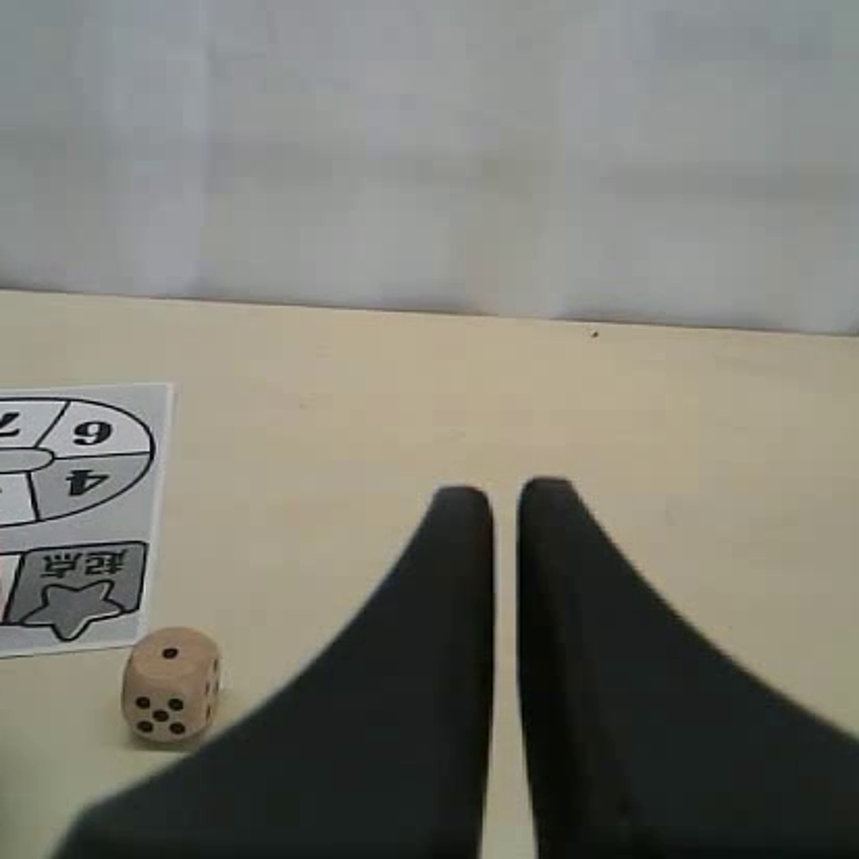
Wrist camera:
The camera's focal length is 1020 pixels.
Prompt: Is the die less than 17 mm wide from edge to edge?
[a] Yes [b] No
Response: b

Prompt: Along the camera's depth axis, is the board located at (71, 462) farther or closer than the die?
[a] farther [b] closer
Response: a

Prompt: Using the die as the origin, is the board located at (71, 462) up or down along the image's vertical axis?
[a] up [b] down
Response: a

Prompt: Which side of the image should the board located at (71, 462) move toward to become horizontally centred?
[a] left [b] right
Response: b

